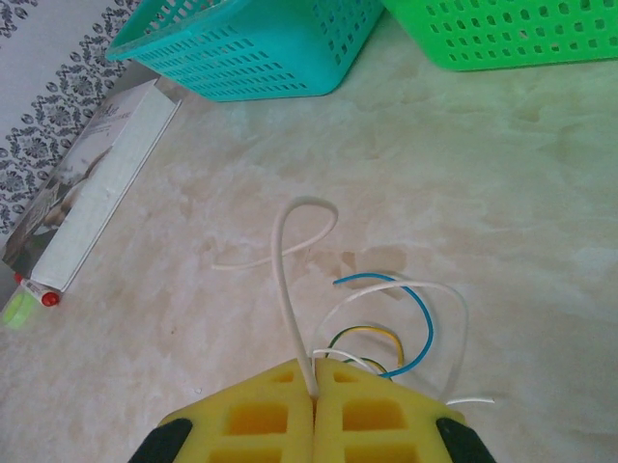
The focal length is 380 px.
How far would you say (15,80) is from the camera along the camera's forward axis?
1.737 ft

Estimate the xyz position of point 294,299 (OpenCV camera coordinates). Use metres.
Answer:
(-0.008, 0.037, 0.218)

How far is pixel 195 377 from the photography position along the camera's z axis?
0.766 ft

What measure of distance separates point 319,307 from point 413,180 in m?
0.087

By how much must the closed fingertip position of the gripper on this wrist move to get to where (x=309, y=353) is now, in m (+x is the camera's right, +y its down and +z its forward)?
(-0.001, 0.025, 0.101)

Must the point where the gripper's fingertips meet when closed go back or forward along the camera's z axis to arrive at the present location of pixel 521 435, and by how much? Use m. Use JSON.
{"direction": "forward", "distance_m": 0.036}

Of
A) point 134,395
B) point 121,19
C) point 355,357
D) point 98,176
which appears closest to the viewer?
point 355,357

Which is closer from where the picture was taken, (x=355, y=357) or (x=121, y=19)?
(x=355, y=357)

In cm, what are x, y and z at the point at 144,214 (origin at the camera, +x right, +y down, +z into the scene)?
(-16.9, -2.2, 38.9)

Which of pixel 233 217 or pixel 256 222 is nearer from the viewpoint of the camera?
pixel 256 222

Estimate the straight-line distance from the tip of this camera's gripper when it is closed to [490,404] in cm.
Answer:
8.5

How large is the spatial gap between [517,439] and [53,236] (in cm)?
43.8

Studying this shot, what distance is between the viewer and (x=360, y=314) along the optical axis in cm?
18.8

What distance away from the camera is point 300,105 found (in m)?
0.315

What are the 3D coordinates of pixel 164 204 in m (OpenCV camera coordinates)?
(-0.142, -0.030, 0.372)

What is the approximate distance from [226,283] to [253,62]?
161mm

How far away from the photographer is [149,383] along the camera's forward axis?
0.256 meters

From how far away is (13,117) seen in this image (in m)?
0.533

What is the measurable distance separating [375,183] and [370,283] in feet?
0.209

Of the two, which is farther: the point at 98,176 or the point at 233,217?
the point at 98,176

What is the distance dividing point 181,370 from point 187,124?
29.5cm

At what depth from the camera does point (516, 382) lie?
0.452ft

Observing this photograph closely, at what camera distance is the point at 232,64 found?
11.41 inches

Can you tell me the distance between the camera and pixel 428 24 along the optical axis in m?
0.190

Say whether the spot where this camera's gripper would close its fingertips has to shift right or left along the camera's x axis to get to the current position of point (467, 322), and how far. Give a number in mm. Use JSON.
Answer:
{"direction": "right", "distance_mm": 65}

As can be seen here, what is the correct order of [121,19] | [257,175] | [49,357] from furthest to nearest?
[121,19] > [49,357] > [257,175]

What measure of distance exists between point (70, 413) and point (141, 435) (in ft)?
0.328
